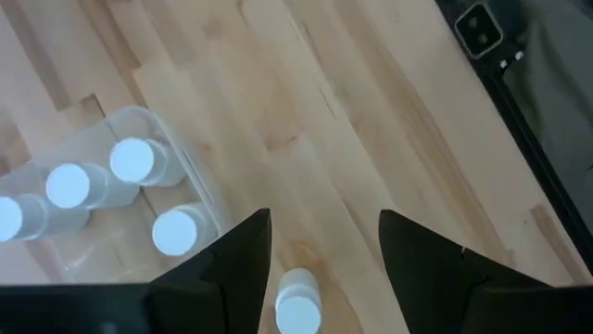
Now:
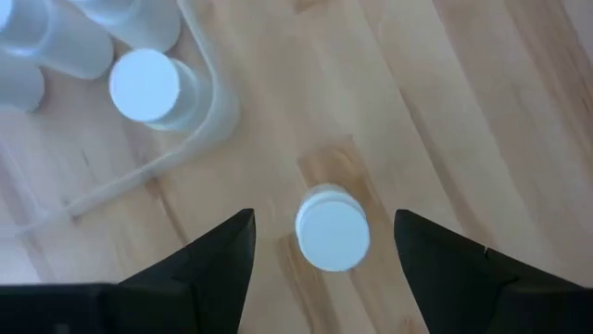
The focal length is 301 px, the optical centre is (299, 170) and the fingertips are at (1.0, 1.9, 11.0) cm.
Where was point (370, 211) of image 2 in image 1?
[328, 286]
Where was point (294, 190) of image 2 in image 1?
[273, 275]
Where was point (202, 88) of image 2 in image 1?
[208, 221]
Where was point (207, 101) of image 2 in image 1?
[211, 227]
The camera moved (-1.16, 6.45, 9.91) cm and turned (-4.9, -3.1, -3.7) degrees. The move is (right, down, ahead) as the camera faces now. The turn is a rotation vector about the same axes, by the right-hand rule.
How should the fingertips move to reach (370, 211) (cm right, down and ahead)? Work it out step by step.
In image 1: (328, 286)
Lens distortion: small
Without the rotation = (328, 286) rotated by (4.9, 3.1, 3.7) degrees = (337, 260)
Parallax in y = 260 - 211 = 49 px
Pixels from centre = 260 - 170 = 90 px
Depth = (focal length × move down - pixels from centre × move ahead) / parallax = (301 × 6.45 - 90 × 9.91) / 49 = (1941.45 - 891.9) / 49 = 1049.55 / 49 = 21.4 cm
Right of the camera = (x - centre x) × depth / focal length = (370 - 299) × 21.4 / 301 = 5.0 cm
Down from the camera = (y - centre y) × depth / focal length = (211 - 170) × 21.4 / 301 = 2.9 cm
Offset = (right, down, depth) - fingertips = (5.0, 2.9, 21.4) - (1.0, 1.9, 11.0) = (4.0, 1.0, 10.4) cm
Is that point where the fingertips would close? no
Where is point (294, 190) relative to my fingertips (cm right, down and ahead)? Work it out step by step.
In image 1: (273, 275)
Lens distortion: small
Without the rotation = (273, 275) rotated by (4.9, 3.1, 3.7) degrees = (284, 245)
Parallax in y = 245 - 190 = 55 px
Pixels from centre = 245 - 170 = 75 px
Depth = (focal length × move down - pixels from centre × move ahead) / parallax = (301 × 6.45 - 75 × 9.91) / 55 = (1941.45 - 743.25) / 55 = 1198.2 / 55 = 21.8 cm
Right of the camera = (x - centre x) × depth / focal length = (294 - 299) × 21.8 / 301 = -0.4 cm
Down from the camera = (y - centre y) × depth / focal length = (190 - 170) × 21.8 / 301 = 1.4 cm
Offset = (right, down, depth) - fingertips = (-0.4, 1.4, 21.8) - (1.0, 1.9, 11.0) = (-1.4, -0.5, 10.8) cm
Is that point where the fingertips would close? no
